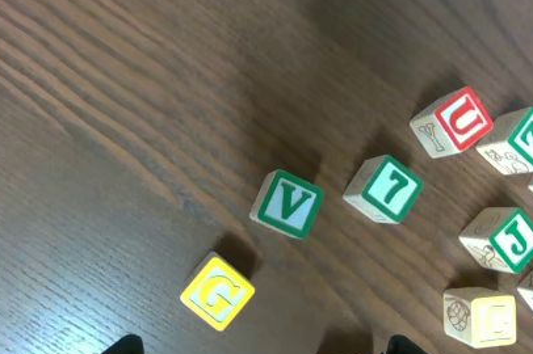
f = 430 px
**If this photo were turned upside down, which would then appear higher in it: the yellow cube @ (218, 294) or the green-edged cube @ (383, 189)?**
the yellow cube

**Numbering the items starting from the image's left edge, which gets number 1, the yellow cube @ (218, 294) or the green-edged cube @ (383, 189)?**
the yellow cube

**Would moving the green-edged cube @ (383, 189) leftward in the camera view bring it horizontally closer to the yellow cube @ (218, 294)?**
yes

